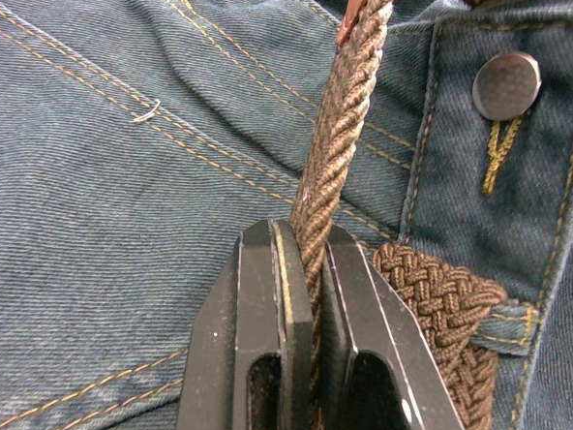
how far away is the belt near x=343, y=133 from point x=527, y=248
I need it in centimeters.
5.0

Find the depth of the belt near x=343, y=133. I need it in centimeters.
7.2

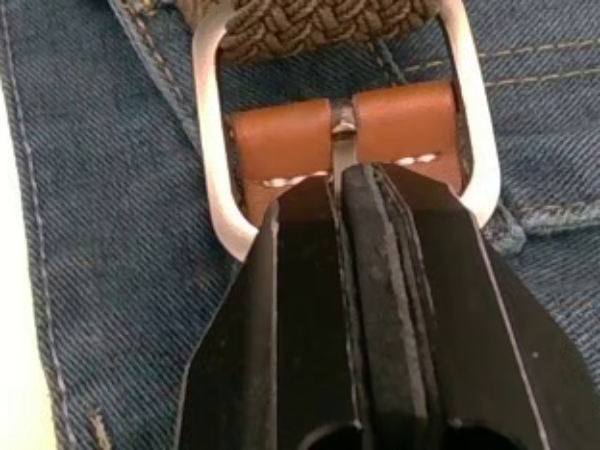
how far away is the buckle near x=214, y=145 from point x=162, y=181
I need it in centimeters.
2.8

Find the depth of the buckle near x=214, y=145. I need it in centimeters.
10.4

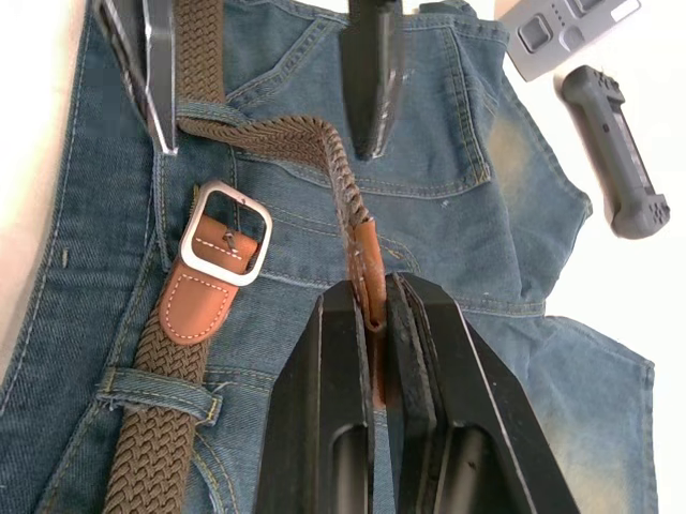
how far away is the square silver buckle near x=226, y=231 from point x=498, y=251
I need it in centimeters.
21.3

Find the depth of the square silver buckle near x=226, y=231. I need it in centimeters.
20.5

